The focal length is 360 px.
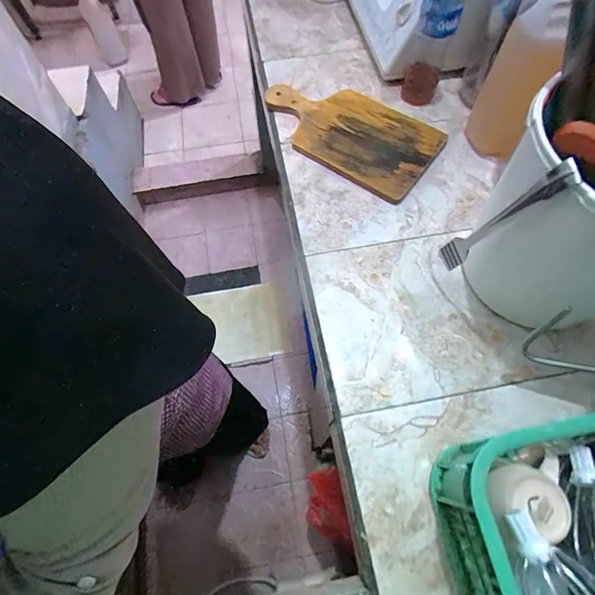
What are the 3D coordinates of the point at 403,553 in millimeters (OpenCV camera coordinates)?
(119, 288, 407)

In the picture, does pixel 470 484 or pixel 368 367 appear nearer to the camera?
pixel 470 484

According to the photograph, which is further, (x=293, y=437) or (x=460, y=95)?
(x=293, y=437)

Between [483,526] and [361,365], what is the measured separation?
227 mm

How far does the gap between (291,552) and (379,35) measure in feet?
4.54

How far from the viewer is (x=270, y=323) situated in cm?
142.1

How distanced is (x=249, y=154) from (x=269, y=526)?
5.242ft

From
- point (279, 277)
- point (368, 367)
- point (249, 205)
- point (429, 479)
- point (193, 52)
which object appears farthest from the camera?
point (193, 52)

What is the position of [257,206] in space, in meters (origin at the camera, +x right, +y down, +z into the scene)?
(-0.178, -0.408, 1.623)

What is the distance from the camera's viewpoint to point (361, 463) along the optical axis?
0.45 m

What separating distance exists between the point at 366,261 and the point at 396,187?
0.504 feet

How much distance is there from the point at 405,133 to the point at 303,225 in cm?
26.5

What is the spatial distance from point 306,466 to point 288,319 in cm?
51.6

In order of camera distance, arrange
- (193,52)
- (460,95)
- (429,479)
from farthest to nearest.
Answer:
(193,52) > (460,95) > (429,479)

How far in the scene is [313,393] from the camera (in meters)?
1.27

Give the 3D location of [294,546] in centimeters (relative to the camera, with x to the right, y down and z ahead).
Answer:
(-0.9, 74.7, 108.7)

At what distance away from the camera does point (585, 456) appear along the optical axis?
35.8 cm

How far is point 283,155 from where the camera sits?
691mm

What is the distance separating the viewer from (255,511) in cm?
112.0

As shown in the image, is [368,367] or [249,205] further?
[249,205]

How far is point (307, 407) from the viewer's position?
4.116 feet

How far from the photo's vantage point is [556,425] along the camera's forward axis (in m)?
0.33

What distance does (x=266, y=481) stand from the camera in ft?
3.79
